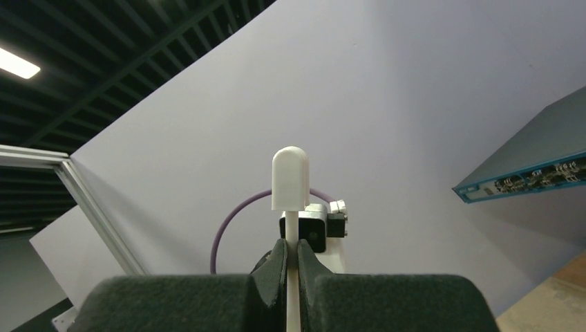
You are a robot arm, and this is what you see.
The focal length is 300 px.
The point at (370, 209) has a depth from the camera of 724 mm.
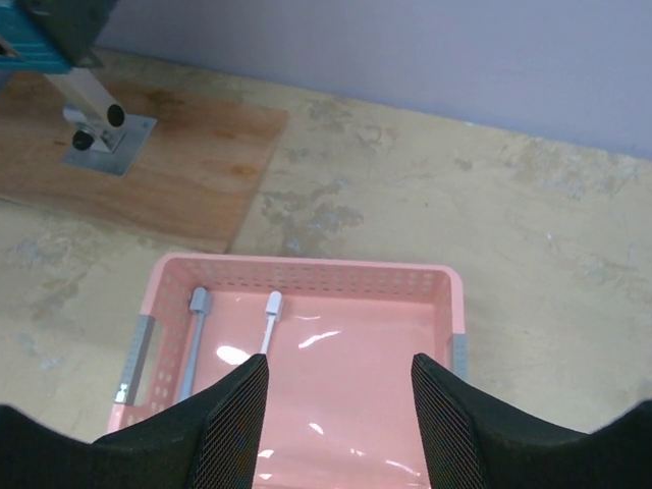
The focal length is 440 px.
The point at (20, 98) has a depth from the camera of 673 mm.
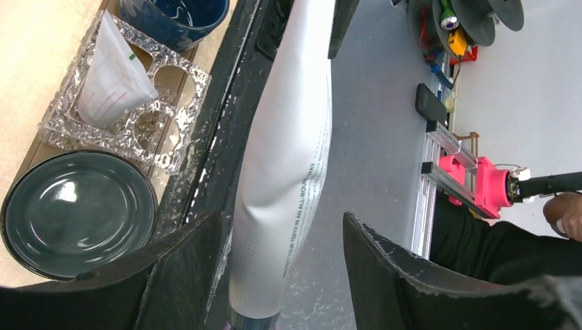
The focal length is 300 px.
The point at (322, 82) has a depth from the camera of 83 mm.
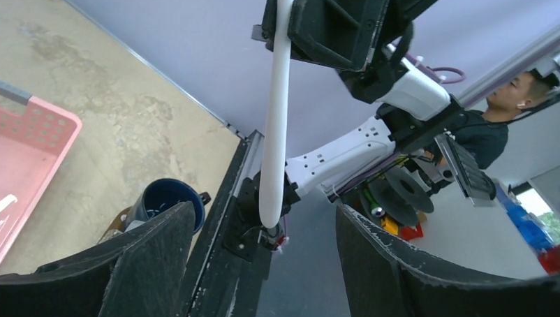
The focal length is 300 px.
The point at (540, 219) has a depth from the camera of 2386 mm.
